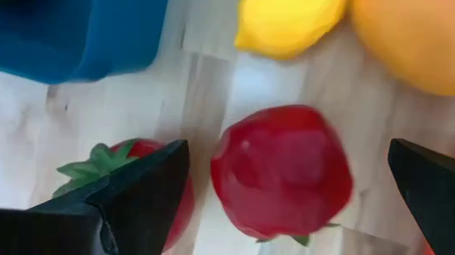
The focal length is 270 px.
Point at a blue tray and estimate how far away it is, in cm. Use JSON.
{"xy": [78, 35], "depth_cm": 18.9}
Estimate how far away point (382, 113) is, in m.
0.162
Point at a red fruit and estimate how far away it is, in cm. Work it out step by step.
Position in the image: (282, 181)
Edges: (251, 114), (310, 232)
Apparent size = √((310 - 251)² + (232 - 114)²) = 132 px
Actual size ≈ 5.9 cm
Distance = focal length × actual size / apparent size = 270 × 5.9 / 132 = 12.1 cm
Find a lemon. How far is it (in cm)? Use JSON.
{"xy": [292, 4], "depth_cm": 12.5}
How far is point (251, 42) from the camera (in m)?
0.139
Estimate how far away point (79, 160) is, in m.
0.195
